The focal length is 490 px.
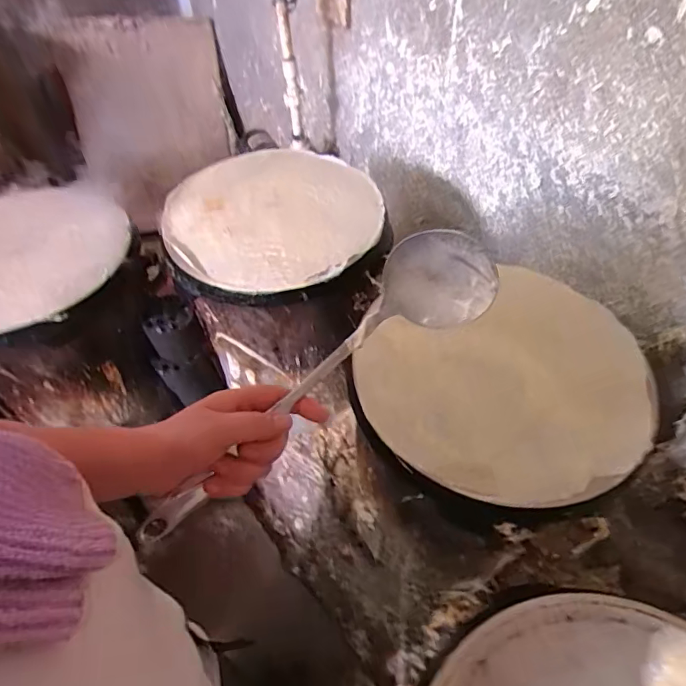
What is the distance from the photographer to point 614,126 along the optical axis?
32.57 inches

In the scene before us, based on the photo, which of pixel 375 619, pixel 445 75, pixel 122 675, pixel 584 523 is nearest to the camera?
pixel 122 675

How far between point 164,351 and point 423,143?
754mm

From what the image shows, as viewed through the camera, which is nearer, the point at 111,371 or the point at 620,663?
the point at 620,663

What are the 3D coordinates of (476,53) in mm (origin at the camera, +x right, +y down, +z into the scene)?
(254, -551, 932)

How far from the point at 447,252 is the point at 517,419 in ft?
0.82

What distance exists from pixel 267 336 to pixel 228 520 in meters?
0.78

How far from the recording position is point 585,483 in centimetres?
54.3

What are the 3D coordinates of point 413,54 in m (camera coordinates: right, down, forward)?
(0.152, -0.621, 1.055)

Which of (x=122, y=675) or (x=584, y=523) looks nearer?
(x=122, y=675)

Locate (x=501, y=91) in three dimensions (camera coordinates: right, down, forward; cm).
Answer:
(30.6, -48.5, 94.4)

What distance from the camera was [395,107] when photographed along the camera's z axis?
1164mm

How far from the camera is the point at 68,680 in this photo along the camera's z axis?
0.22 meters

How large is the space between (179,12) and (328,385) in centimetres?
154.6

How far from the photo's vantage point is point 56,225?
0.85 metres

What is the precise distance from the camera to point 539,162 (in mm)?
970

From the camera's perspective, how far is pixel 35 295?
0.77 metres

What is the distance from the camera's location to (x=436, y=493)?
56.8cm

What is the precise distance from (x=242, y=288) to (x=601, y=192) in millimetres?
677

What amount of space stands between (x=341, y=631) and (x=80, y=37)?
1964 mm

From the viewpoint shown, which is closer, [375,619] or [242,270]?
[242,270]

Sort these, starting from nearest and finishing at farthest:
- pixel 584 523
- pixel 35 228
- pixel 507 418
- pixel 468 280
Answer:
pixel 468 280 < pixel 507 418 < pixel 584 523 < pixel 35 228

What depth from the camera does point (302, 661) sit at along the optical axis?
1207mm
